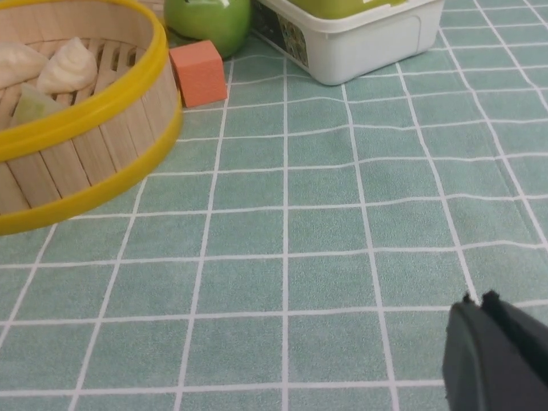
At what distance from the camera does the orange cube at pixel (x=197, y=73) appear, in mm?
401 millimeters, roughly.
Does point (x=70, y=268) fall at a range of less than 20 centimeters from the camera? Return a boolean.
false
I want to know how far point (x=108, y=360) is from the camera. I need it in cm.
I'd estimate 25.1 centimeters.
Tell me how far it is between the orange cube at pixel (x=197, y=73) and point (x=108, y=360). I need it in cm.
Roughly 23.3 centimeters.
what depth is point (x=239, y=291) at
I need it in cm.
27.6 centimeters, roughly.
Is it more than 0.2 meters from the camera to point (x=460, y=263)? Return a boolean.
true
